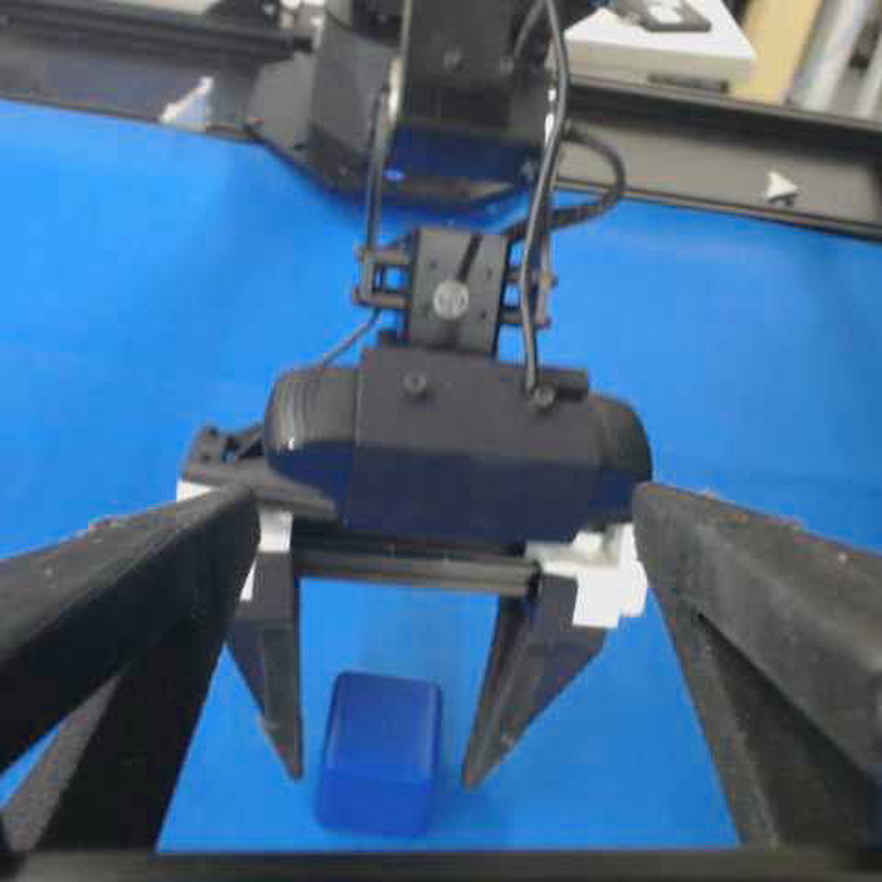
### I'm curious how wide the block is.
4 cm.

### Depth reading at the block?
40 cm.

